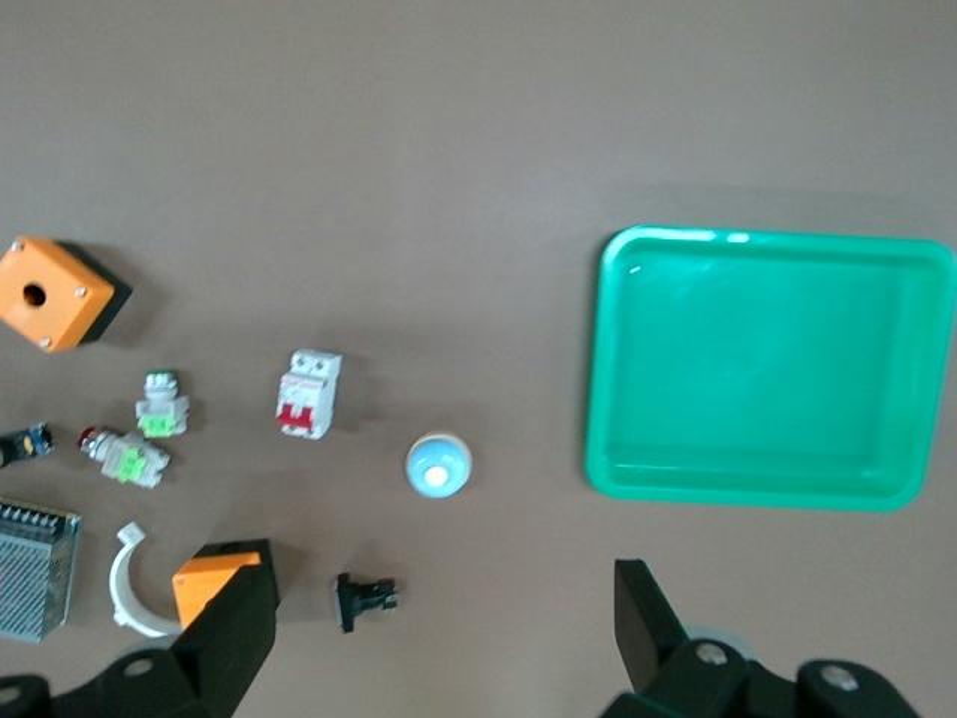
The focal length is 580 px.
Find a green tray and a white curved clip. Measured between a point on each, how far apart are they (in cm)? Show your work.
Green tray: pixel (769, 367), depth ≈ 57.4 cm
White curved clip: pixel (130, 614), depth ≈ 60.0 cm
Offset in the image plane ≈ 70.4 cm
Depth offset = 60.0 − 57.4 = 2.6 cm
Distance = √(offset in the image plane² + depth offset²) = √(70.4² + 2.6²) = 70.4 cm
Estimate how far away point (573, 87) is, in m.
0.54
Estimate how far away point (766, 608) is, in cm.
61.6
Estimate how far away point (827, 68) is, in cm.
53.0
